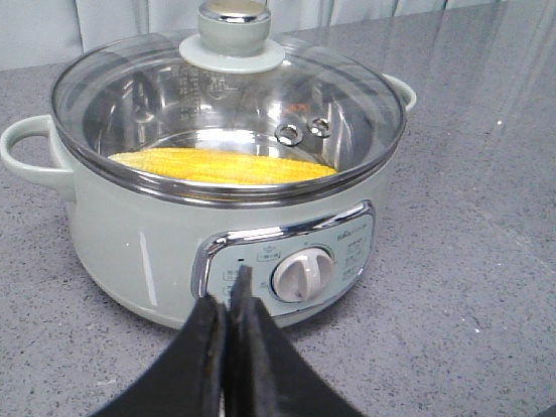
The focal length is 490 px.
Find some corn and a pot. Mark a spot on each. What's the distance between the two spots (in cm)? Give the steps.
Corn: pixel (185, 163), depth ~ 35.8 cm
Pot: pixel (160, 241), depth ~ 28.2 cm
Difference in the image plane ~ 5.3 cm
Depth difference = 35.8 - 28.2 = 7.6 cm
Distance = sqrt(difference in the image plane**2 + depth difference**2) = sqrt(5.3**2 + 7.6**2) = 9.3 cm
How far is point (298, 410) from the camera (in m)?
0.070
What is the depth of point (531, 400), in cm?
32.5
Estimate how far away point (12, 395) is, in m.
0.317
